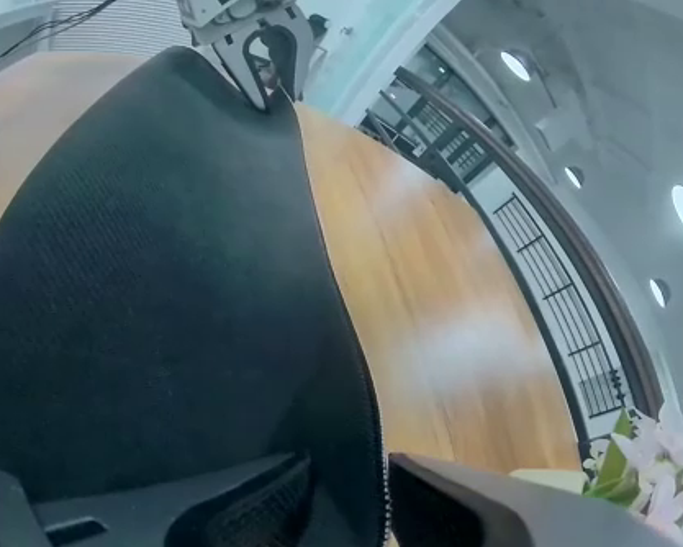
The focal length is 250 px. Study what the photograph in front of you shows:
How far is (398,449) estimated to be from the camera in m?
0.12

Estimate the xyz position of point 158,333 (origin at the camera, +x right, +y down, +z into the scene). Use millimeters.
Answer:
(-82, 23, 95)

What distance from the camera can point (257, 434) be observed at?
8.8 centimetres

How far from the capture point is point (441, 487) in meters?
0.05

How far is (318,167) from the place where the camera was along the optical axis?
0.878 ft

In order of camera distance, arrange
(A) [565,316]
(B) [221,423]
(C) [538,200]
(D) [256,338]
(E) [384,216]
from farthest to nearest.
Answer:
(A) [565,316] → (C) [538,200] → (E) [384,216] → (D) [256,338] → (B) [221,423]

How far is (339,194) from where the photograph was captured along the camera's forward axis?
0.842ft

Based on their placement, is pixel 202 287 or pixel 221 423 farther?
pixel 202 287

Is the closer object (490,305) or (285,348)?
(285,348)

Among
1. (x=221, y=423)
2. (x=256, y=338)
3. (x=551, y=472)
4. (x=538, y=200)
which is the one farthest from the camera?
(x=538, y=200)

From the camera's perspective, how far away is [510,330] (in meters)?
0.34

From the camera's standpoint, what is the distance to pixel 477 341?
253 mm

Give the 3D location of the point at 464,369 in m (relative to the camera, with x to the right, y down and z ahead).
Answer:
(0.118, 0.088, 0.208)

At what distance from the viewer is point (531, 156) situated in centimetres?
432.5

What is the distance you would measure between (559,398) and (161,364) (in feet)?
2.03

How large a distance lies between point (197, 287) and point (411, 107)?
5.56m

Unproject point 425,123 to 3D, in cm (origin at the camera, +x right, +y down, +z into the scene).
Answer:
(162.3, -309.4, 471.8)

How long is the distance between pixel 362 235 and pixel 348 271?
0.06 m

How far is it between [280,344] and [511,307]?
0.45 metres

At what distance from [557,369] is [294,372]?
727 millimetres

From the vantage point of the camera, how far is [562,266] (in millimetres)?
4148

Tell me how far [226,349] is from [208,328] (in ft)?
0.04
